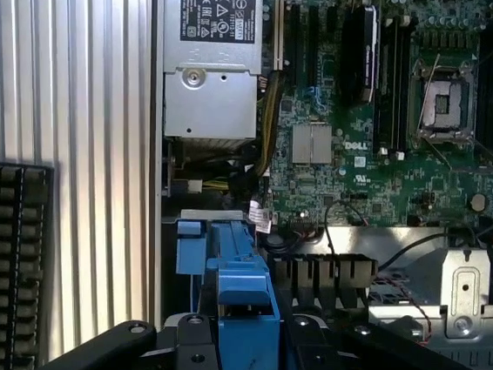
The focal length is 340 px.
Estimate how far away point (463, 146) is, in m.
0.398
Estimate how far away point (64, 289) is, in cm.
40.6
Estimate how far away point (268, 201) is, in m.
0.390
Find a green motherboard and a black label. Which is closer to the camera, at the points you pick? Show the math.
Green motherboard: at (433, 179), depth ≈ 40.0 cm
Black label: at (218, 5), depth ≈ 22.9 cm
Depths: 22.9 < 40.0
Closer to the camera: black label
